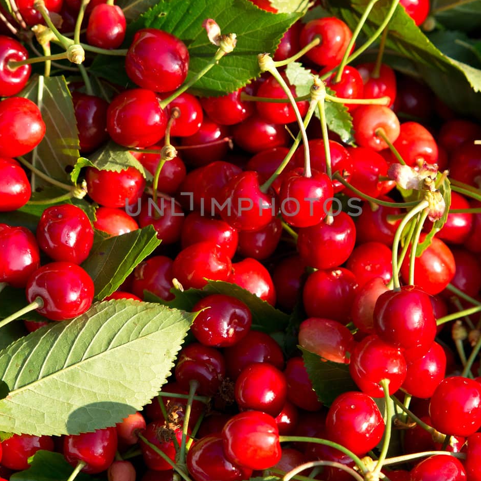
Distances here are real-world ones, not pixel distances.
| point (201, 4) → point (58, 218) length | 82 mm. |
| the dark green leaf at (86, 369) observed depth | 318 mm. |
| the green leaf at (197, 42) z-depth | 348 mm. |
